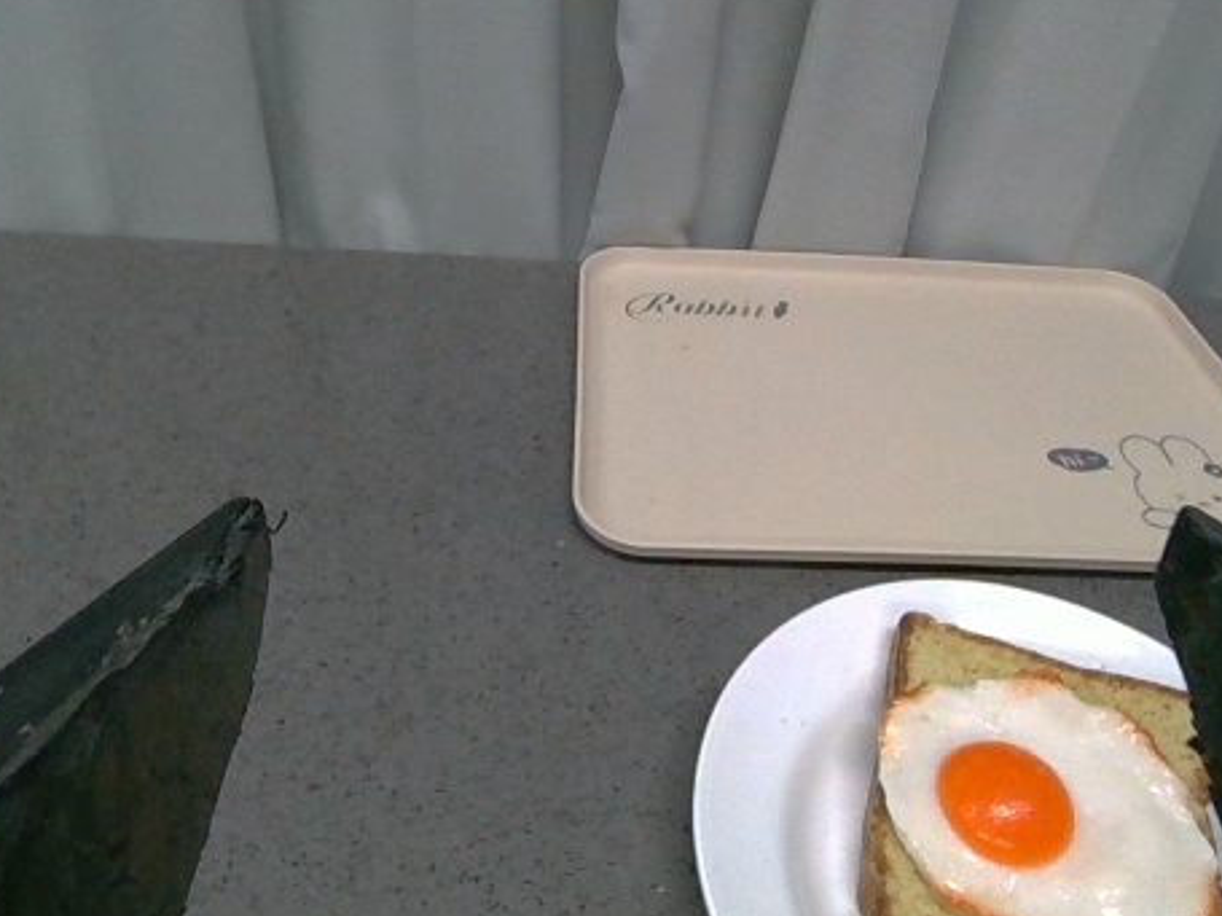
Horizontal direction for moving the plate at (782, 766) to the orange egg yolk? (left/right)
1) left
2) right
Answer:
2
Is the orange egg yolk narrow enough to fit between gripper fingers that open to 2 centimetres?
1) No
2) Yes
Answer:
1
